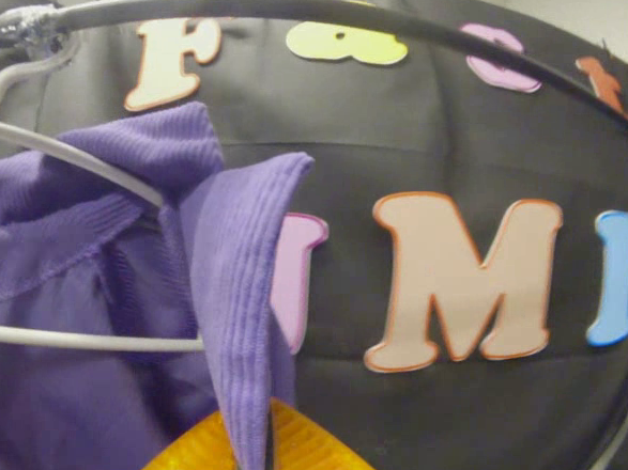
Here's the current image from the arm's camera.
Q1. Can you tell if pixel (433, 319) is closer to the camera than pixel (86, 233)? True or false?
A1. false

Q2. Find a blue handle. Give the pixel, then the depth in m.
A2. not found

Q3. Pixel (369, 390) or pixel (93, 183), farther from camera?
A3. pixel (369, 390)

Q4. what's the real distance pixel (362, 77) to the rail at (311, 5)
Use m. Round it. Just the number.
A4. 0.46

